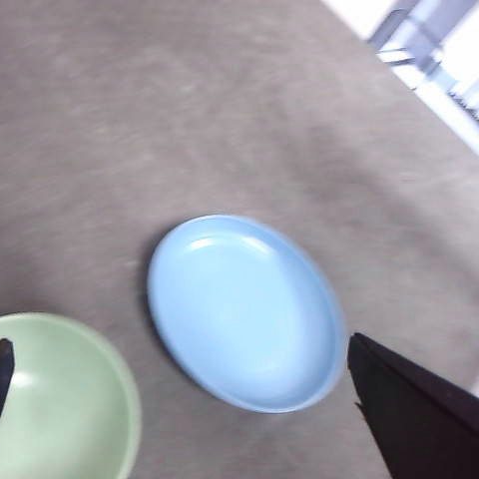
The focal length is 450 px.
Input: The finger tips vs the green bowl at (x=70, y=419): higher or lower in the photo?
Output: In the photo, the finger tips appear higher than the green bowl at (x=70, y=419).
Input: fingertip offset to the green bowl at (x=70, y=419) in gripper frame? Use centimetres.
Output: The move is 8.4 cm to the left, 17.0 cm down and 16.3 cm forward.
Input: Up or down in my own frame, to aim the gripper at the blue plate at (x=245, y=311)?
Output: To aim directly at the blue plate at (x=245, y=311), the end effector must shift, in its own frame, down.
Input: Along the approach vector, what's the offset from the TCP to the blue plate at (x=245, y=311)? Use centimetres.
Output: That'd be 28.8 cm.
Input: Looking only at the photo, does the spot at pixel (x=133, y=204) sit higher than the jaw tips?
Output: Yes.
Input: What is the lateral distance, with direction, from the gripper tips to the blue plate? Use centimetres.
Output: About 6.1 cm to the right.
